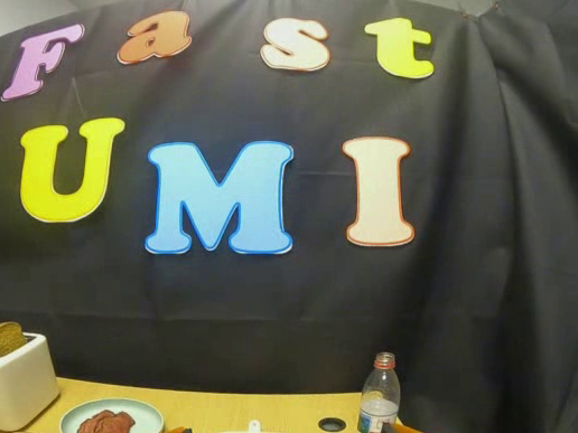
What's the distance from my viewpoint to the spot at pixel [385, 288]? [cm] 82.0cm
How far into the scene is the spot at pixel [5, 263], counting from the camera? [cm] 78.3cm
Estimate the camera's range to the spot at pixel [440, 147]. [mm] 856mm
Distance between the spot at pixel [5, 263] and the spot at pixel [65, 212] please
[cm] 26.7cm
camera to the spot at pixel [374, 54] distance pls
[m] 0.896m
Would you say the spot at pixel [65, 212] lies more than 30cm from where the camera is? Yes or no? Yes
